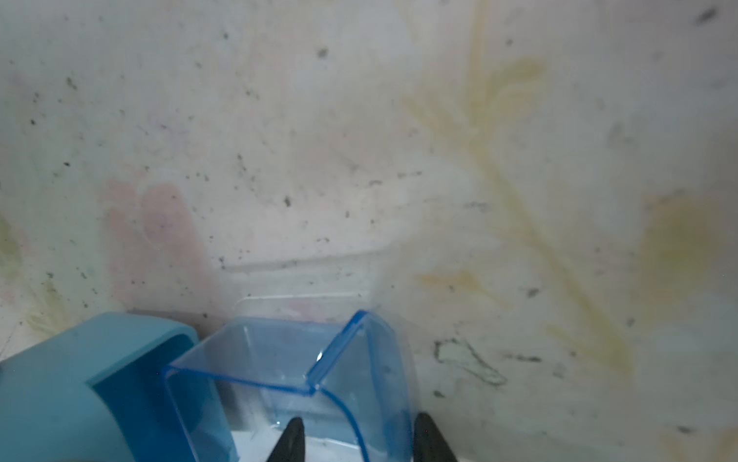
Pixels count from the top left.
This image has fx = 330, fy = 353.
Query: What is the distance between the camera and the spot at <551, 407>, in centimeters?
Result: 8.1
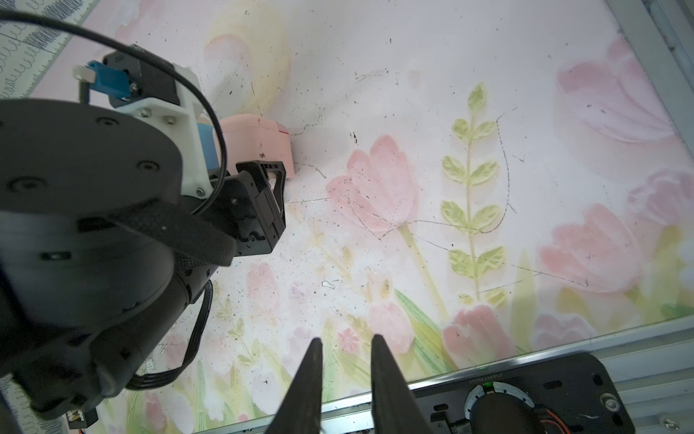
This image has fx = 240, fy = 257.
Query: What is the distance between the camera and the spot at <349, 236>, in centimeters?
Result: 30.2
